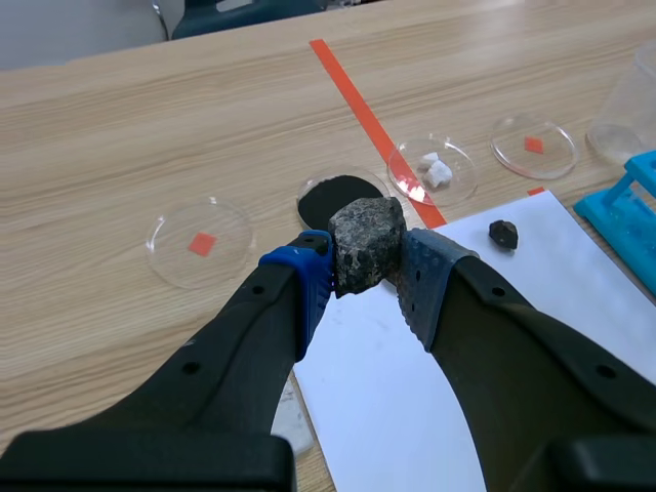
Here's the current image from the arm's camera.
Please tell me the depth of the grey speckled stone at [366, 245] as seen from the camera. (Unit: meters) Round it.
It's 0.14 m away.
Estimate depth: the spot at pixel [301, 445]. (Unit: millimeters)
Maybe 262 mm.
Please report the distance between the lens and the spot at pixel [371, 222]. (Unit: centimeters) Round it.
I'd estimate 14 cm.
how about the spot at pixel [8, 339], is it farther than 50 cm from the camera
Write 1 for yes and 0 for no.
0
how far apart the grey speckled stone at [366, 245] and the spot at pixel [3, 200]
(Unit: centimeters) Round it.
Best guess: 40 cm.
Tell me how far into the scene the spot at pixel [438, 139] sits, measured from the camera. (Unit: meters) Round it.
About 0.44 m from the camera.
